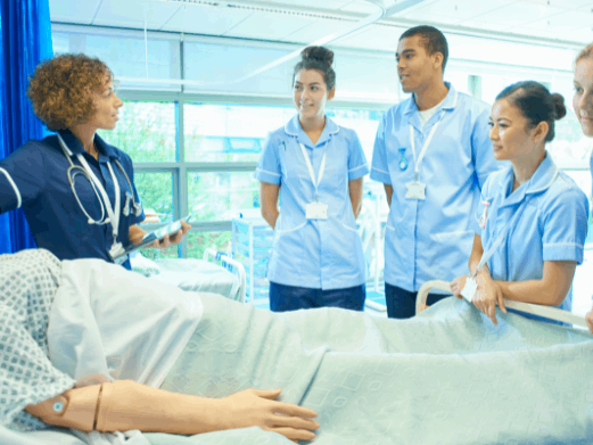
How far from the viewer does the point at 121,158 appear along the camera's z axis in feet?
5.96

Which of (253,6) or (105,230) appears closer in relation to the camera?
(105,230)

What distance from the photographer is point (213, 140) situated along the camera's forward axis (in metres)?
5.38

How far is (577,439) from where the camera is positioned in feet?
3.50

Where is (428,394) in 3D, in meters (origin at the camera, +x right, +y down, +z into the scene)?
(0.29, 0.37, 1.11)

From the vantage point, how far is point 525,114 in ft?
5.18

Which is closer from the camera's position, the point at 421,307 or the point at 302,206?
the point at 421,307

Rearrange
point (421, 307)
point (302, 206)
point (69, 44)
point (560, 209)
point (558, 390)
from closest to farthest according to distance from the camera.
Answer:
point (558, 390) < point (560, 209) < point (421, 307) < point (302, 206) < point (69, 44)

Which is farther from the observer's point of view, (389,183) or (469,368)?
(389,183)

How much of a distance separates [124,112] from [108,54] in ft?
1.85

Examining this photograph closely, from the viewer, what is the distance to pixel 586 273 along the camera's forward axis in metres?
5.50

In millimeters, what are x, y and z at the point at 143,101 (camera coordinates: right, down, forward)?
(-1542, -1221, 5058)

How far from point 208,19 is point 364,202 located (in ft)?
7.34

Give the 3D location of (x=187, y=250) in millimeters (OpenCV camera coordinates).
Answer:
(-1152, 298, 5310)

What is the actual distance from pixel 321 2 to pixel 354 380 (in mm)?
3841

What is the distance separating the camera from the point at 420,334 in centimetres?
151

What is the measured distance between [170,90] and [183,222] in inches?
141

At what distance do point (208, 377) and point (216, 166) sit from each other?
14.2 ft

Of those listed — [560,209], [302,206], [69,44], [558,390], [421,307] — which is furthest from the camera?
[69,44]

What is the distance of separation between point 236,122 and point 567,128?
4.12 metres

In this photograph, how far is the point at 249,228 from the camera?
4.09m

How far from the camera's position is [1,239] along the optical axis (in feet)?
5.72

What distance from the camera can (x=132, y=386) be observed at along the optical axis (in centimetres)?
99
